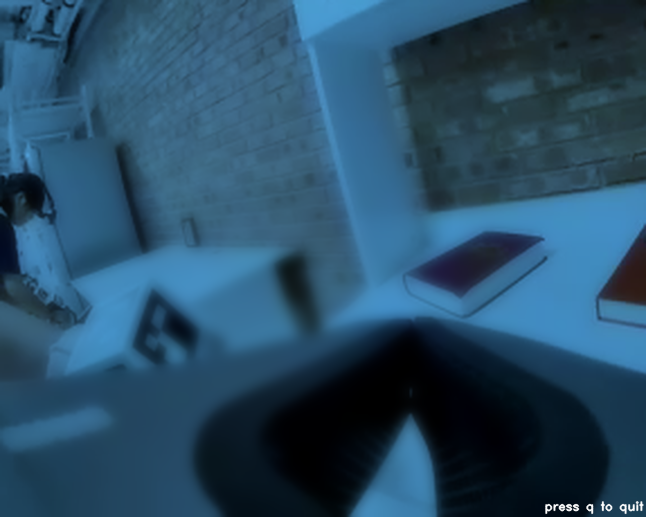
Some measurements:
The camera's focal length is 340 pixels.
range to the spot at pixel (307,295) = 1.4 m.
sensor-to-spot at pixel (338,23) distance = 0.5 m.
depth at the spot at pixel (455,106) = 0.7 m.
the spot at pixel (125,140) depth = 2.1 m.
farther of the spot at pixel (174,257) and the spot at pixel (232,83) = The spot at pixel (174,257).
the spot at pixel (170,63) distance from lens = 1.4 m.
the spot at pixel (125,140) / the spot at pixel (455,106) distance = 2.2 m.
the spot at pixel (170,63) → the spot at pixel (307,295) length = 1.2 m.
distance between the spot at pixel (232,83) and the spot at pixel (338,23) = 0.8 m.
